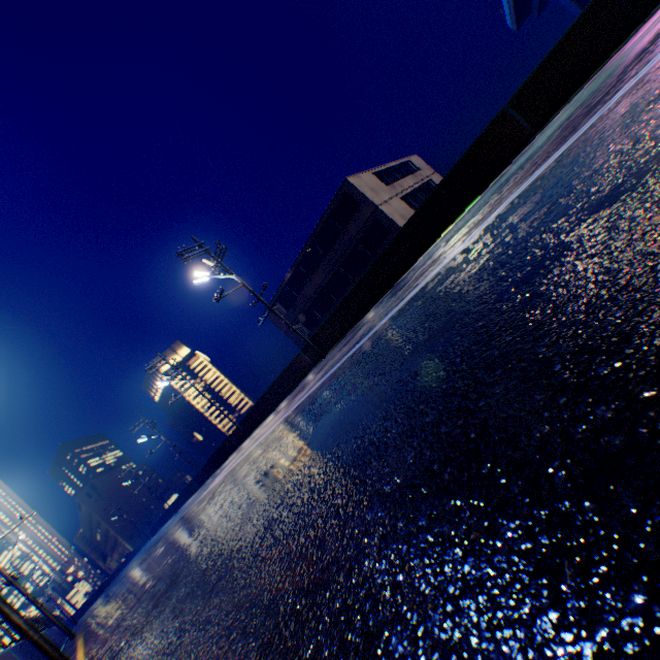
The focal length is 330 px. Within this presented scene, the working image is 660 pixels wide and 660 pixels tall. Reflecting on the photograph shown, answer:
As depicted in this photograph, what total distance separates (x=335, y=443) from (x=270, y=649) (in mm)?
1393

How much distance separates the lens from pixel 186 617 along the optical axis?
234cm

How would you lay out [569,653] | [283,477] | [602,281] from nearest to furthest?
1. [569,653]
2. [602,281]
3. [283,477]

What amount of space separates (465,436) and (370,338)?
16.0 feet

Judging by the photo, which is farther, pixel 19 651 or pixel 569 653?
pixel 19 651

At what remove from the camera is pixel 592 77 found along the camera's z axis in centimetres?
872

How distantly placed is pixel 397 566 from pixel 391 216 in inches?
971

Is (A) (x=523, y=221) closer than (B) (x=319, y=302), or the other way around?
(A) (x=523, y=221)

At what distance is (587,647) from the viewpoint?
48cm

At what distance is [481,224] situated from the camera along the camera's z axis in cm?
516

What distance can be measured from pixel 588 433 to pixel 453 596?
47 cm

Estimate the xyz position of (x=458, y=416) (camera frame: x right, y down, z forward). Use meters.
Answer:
(0.50, 0.33, 1.28)

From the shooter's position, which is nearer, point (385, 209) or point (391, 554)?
point (391, 554)

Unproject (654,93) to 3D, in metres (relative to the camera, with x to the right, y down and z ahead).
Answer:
(2.41, -1.76, 2.45)

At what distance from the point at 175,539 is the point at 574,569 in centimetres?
1061

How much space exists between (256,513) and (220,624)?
1.30 metres

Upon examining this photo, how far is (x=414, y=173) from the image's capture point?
35438 millimetres

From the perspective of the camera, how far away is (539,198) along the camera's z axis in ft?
9.87

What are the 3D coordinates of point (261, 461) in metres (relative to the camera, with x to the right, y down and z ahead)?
(-1.20, 2.31, 5.79)

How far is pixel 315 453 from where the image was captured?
284 centimetres

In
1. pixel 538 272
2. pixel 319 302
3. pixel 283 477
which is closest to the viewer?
pixel 538 272

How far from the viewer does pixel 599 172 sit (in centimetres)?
211

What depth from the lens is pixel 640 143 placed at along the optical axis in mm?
1874
